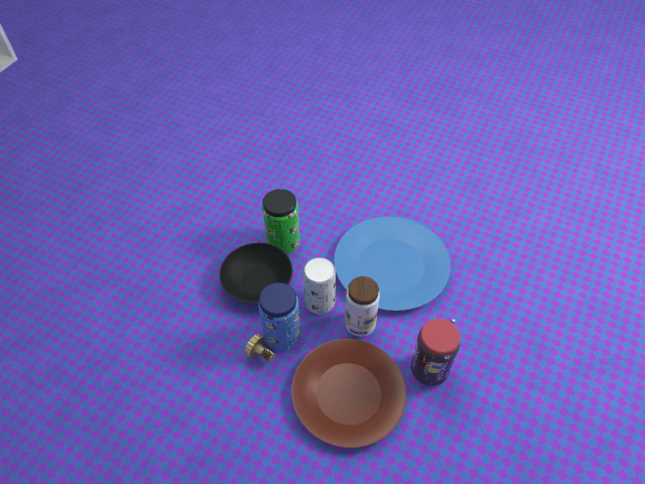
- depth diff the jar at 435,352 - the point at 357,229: -32 centimetres
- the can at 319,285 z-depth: 114 centimetres
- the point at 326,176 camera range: 148 centimetres
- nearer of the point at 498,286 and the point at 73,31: the point at 498,286
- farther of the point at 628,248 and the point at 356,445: the point at 628,248
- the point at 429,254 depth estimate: 132 centimetres
